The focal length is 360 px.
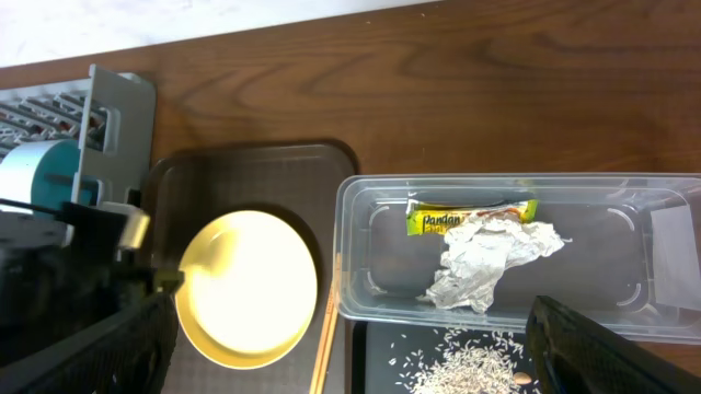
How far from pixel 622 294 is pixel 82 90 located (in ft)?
2.36

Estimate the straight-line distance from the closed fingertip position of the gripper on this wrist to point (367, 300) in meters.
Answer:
0.30

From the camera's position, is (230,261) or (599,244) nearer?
(599,244)

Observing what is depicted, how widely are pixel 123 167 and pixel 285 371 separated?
0.34 m

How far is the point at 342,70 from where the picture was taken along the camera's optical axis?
0.48 metres

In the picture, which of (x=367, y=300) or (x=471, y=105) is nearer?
(x=367, y=300)

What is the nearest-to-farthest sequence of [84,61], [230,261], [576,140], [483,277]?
[483,277] → [576,140] → [230,261] → [84,61]

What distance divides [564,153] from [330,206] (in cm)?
27.8

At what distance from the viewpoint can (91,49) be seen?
56.7 cm

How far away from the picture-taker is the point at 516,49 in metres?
0.43

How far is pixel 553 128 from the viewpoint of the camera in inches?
16.08

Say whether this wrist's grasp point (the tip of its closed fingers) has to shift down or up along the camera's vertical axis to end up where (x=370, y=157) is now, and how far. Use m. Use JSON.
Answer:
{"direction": "up", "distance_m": 0.083}

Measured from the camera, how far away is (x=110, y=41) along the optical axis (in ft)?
1.80

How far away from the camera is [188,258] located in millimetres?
468

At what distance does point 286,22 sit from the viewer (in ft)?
1.68

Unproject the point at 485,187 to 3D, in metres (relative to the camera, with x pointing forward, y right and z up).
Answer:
(0.348, 0.136, 0.008)

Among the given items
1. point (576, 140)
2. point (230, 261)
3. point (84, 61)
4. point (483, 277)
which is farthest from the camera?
point (84, 61)

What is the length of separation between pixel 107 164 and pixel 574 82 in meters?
0.58

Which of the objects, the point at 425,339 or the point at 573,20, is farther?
the point at 573,20

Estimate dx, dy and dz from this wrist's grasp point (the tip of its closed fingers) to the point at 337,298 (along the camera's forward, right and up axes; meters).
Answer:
(0.228, -0.008, -0.059)

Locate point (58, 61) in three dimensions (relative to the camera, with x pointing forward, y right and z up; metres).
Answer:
(0.588, -0.483, 0.224)

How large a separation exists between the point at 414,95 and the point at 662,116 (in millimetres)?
271

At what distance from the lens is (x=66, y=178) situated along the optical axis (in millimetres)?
427

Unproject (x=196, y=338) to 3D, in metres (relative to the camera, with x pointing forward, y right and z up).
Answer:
(0.438, -0.187, -0.178)

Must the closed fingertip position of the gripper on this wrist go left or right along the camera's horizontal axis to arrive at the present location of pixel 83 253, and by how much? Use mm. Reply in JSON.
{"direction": "left", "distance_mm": 235}

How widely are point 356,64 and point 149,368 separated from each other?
0.45m

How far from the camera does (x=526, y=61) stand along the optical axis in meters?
0.43
